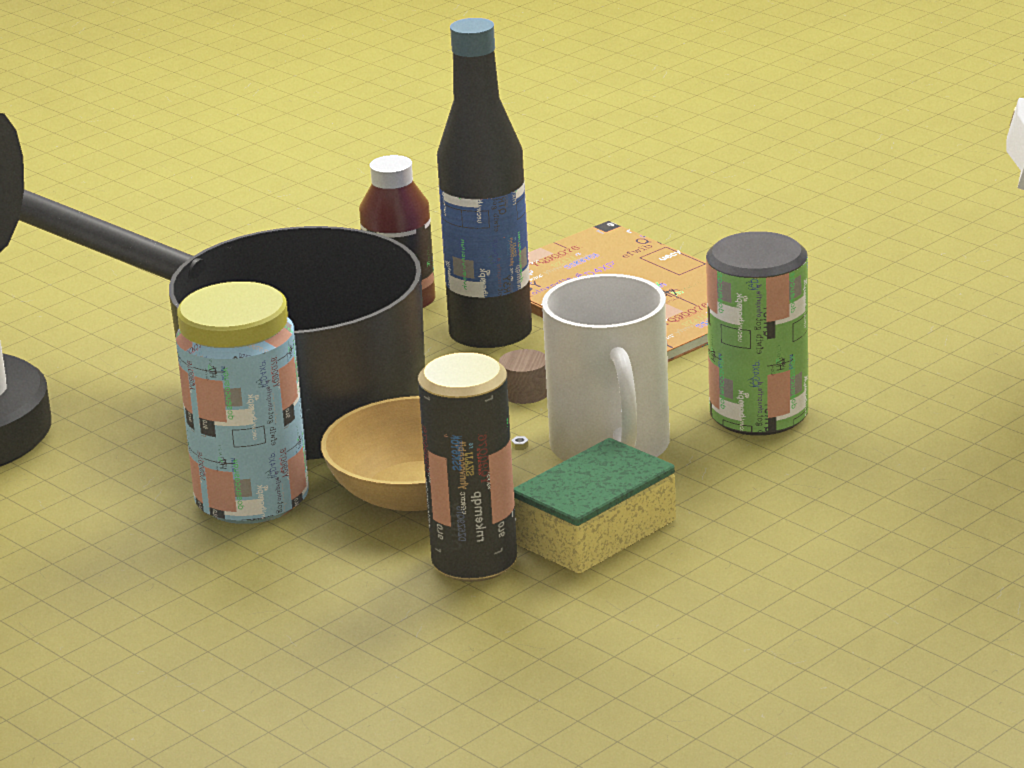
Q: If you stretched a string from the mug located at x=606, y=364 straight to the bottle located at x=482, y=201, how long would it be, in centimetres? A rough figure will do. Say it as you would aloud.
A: twenty centimetres
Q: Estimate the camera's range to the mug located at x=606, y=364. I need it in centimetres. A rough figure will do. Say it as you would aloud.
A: one hundred eighty-six centimetres
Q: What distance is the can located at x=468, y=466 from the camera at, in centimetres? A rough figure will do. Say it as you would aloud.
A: one hundred seventy-three centimetres
